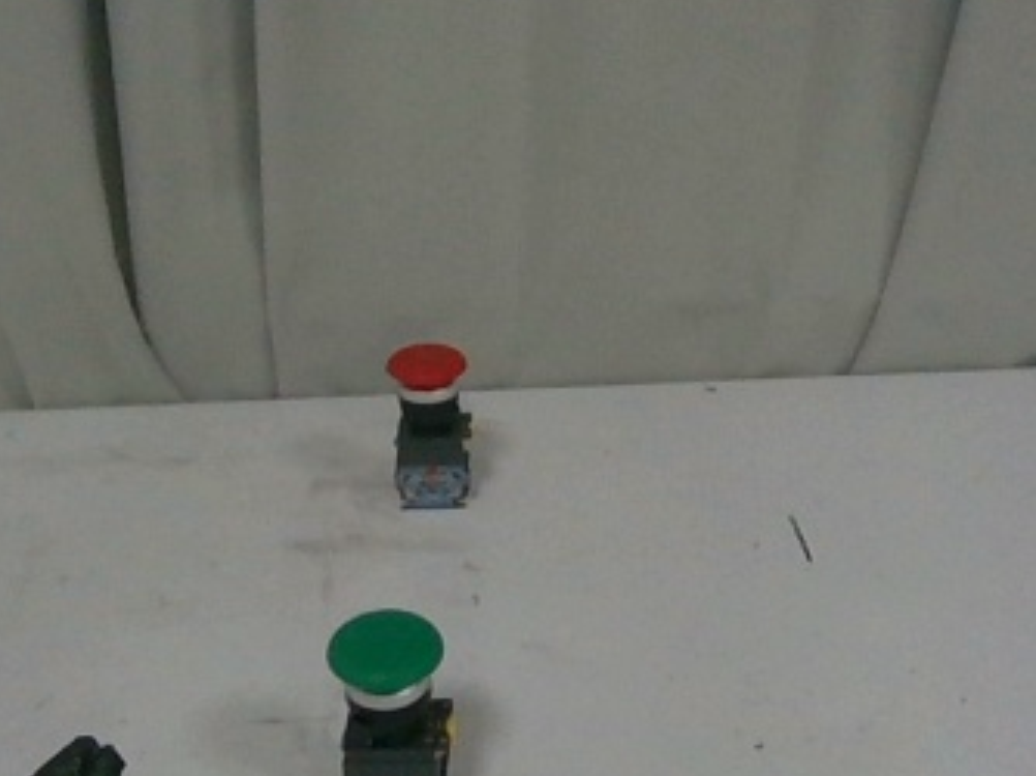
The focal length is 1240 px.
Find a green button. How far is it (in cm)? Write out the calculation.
Location: (386, 653)
Endpoints: (330, 651), (442, 651)
Span in pixels = 442 − 330 = 112 px
True span ≈ 3.6 cm
Depth = focal length × true span / span in pixels = 1240 × 3.6 / 112 = 39.9 cm
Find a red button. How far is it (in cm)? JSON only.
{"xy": [426, 364], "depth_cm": 58.5}
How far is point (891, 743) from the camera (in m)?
0.469
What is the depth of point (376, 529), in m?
0.602
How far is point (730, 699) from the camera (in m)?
0.491
